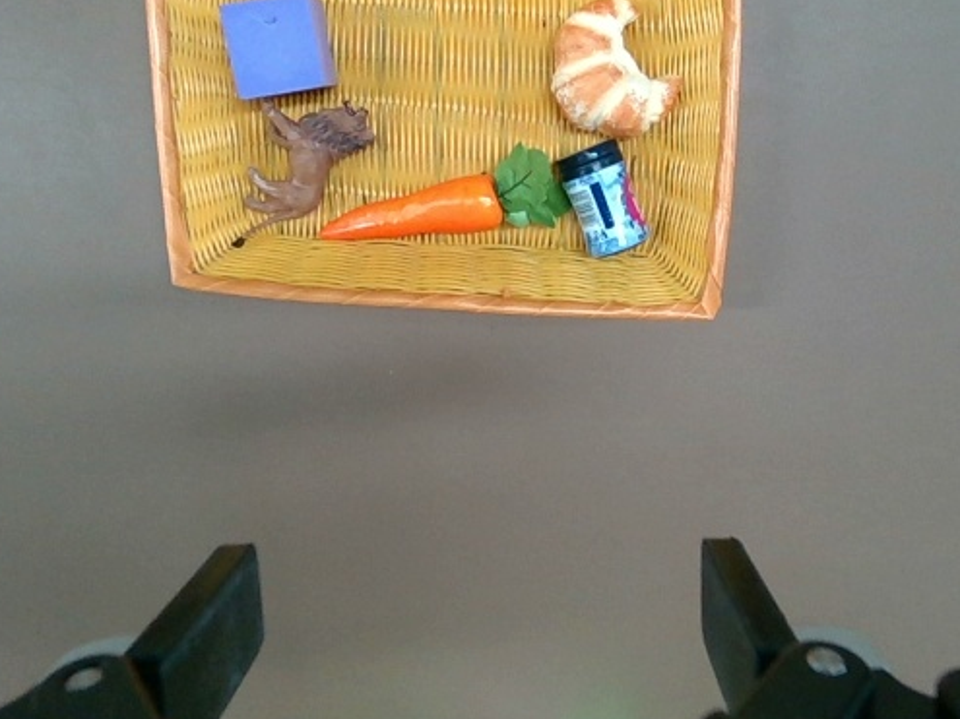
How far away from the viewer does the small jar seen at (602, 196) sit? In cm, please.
54.0 cm.

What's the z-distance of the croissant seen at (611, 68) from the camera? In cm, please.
52.6 cm.

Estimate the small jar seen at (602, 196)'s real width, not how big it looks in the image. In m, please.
0.045 m.

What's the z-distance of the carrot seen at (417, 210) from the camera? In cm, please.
55.9 cm.

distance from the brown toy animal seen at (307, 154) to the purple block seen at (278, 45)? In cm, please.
8.1 cm.

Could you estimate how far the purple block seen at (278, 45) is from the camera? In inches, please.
19.8 in.

